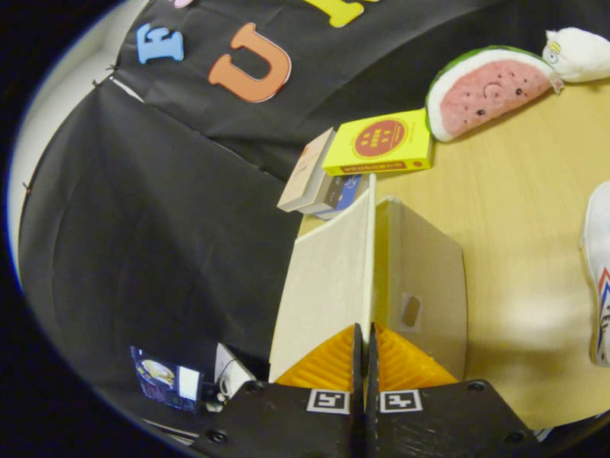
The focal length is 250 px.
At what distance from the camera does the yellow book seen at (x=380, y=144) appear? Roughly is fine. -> 19 inches
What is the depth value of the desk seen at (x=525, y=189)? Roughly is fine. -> 9 inches
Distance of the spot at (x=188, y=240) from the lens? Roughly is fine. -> 39 inches
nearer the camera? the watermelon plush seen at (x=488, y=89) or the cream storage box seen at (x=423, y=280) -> The cream storage box
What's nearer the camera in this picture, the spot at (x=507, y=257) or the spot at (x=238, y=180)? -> The spot at (x=507, y=257)
